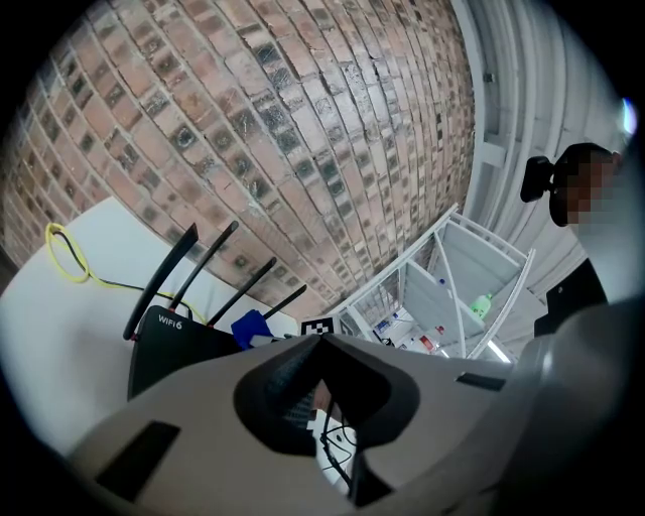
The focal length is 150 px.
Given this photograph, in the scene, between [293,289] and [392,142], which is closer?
[392,142]

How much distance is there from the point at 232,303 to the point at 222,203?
24.5 cm

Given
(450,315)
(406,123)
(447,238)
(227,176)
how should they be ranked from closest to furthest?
(227,176)
(406,123)
(450,315)
(447,238)

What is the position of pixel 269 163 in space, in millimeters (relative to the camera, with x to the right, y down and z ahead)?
(-128, -226, 329)

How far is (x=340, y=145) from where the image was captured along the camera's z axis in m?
0.38

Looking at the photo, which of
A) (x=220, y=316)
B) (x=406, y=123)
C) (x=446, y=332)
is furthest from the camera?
(x=446, y=332)

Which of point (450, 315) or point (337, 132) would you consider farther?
point (450, 315)

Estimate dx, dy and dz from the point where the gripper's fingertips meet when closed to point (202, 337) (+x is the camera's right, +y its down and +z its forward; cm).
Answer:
(-22.0, 9.1, 10.0)

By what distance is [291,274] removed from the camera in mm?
571

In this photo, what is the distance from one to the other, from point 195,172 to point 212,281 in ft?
0.98

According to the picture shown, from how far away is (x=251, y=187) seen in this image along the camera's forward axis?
0.34m

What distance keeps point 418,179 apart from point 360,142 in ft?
1.32

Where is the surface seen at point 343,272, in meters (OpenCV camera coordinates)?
(0.103, 0.080, 0.722)

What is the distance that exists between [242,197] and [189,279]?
0.24 m

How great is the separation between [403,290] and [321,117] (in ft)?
4.32

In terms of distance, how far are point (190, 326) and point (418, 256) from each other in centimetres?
135.8

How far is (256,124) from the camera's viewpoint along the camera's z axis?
263mm

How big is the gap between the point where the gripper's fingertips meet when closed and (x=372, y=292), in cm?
101.5

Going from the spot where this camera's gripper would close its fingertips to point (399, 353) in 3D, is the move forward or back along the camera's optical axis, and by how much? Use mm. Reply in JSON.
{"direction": "back", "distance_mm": 44}

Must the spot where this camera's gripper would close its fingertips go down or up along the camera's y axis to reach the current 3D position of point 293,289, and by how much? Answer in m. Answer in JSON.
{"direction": "down", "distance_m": 0.089}

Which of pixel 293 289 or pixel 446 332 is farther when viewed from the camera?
pixel 446 332

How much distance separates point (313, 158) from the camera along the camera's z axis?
1.212 ft

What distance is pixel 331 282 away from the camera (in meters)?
0.72

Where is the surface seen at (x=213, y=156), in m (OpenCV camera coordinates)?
(-0.241, -0.220, 0.259)

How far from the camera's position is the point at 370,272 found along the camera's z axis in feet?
2.78

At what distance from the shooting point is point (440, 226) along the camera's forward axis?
0.85m

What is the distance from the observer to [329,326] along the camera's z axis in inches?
8.62
